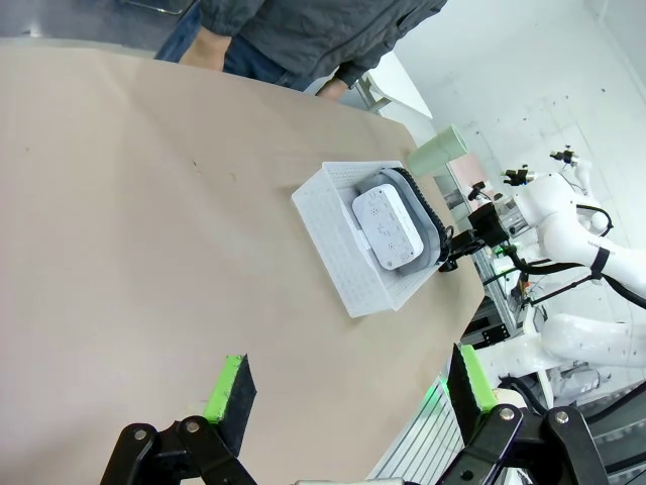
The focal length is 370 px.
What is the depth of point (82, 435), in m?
0.203
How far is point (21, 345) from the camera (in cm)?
19.6
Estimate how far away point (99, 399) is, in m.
0.227
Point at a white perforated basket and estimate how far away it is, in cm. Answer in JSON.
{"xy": [368, 288], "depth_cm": 46.9}
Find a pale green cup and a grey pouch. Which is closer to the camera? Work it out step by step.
Pale green cup: pixel (447, 147), depth ≈ 89.9 cm
Grey pouch: pixel (429, 226), depth ≈ 61.1 cm
Depths: 61.1 < 89.9
Closer: grey pouch
